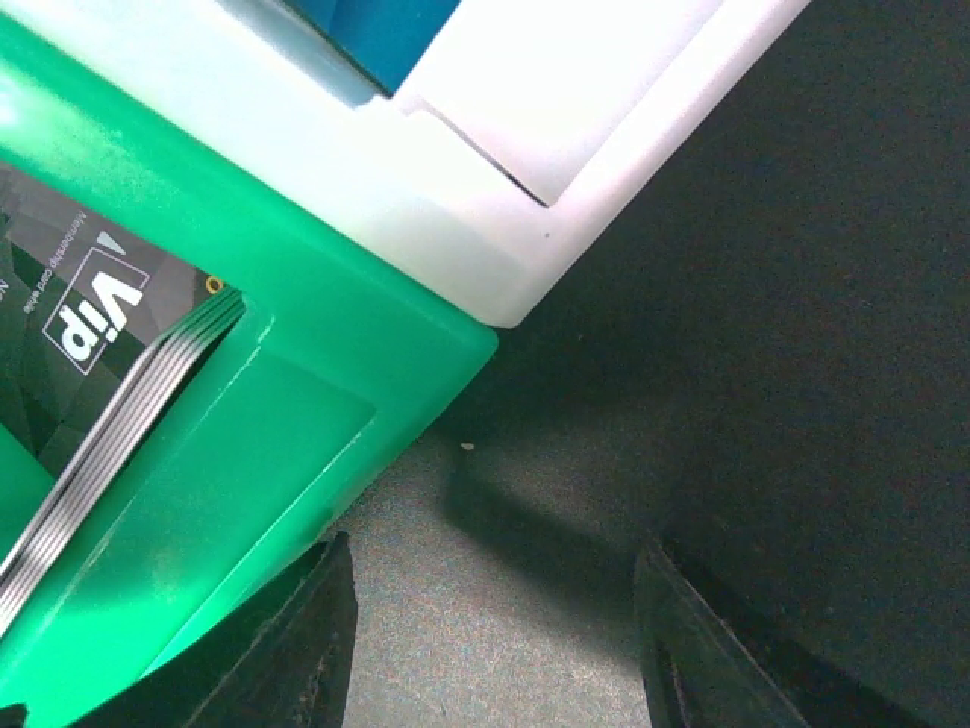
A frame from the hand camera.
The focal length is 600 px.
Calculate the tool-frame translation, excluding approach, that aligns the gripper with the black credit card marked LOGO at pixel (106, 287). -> 8.3 centimetres left, then 3.2 centimetres up
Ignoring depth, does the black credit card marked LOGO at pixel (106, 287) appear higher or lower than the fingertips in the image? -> higher
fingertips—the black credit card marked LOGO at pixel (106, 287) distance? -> 10.1 centimetres
